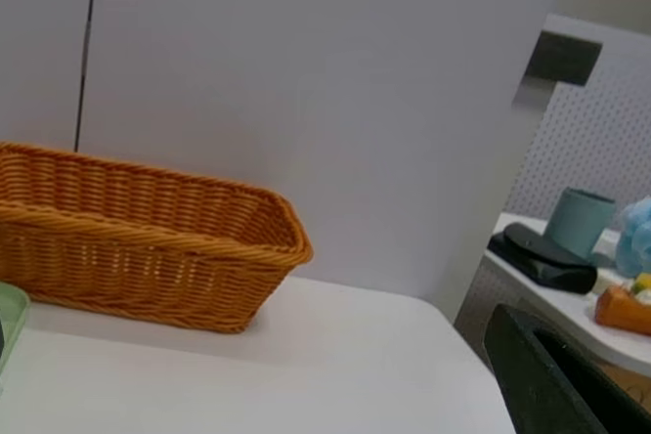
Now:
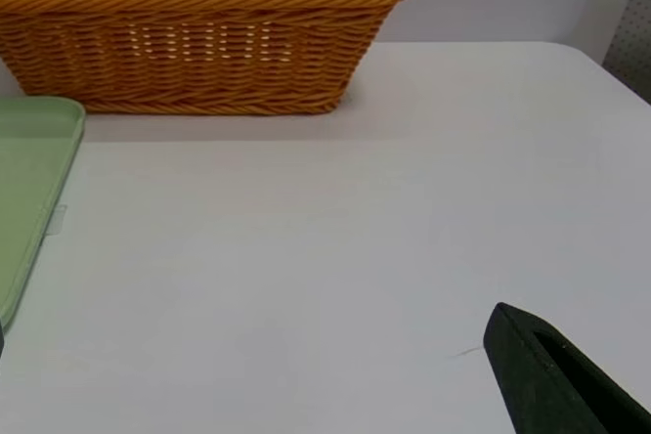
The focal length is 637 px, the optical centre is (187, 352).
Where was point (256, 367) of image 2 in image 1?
out of view
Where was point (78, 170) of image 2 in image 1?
[17, 355]
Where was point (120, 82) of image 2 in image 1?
[65, 281]
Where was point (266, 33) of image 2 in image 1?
[193, 268]
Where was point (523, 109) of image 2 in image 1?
[391, 355]
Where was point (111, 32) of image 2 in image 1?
[65, 245]
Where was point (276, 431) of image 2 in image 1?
out of view
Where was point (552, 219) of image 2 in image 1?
out of view
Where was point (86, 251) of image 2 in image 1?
out of view
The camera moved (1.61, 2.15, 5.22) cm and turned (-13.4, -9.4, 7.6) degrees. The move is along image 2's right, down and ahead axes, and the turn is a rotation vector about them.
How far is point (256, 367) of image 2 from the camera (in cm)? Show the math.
Same point in image 1: out of view, so can't triangulate
Depth by eye ~ 26.2 cm
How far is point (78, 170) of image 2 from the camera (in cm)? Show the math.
Same point in image 1: (17, 355)
Lens distortion: small
Corrected for the turn = (17, 355) rotated by (13.4, 9.4, -7.6) degrees = (115, 221)
Parallax in y = 221 - 170 = 51 px
Pixels from centre = 221 - 352 = -131 px
Depth = (focal length * move down - pixels from centre * move ahead) / parallax = (637 * 2.15 - (-131) * 5.22) / 51 = (1369.55 - (-683.82)) / 51 = 2053.37 / 51 = 40.3 cm
